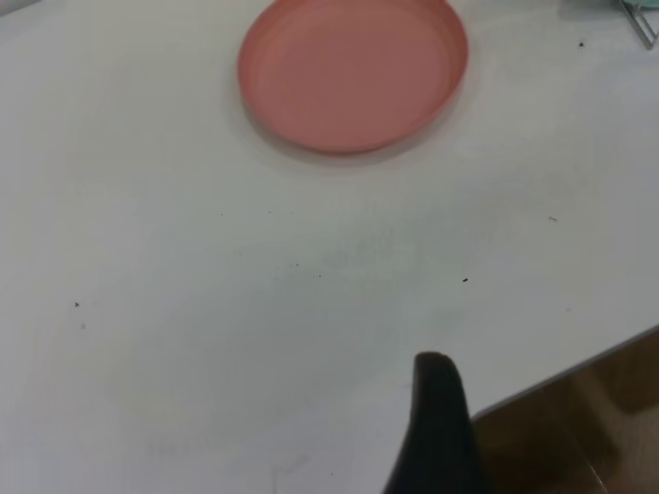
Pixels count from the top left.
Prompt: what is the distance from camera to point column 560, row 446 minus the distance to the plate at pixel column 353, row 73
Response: About 22.6 inches

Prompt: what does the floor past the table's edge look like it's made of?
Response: it looks like brown wood.

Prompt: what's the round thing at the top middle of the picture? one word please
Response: plate

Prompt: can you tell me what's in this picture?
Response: a white tabletop with small dark marks on it holds a round pinkish-red plate, with a dark gripper finger at the bottom and a brown surface past the table's edge.

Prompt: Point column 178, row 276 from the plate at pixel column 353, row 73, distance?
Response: About 9.2 inches

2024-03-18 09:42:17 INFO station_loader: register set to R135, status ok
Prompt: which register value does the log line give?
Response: it's R135

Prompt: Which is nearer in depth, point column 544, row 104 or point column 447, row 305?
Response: Point column 447, row 305

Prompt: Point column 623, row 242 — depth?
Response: About 18.2 inches

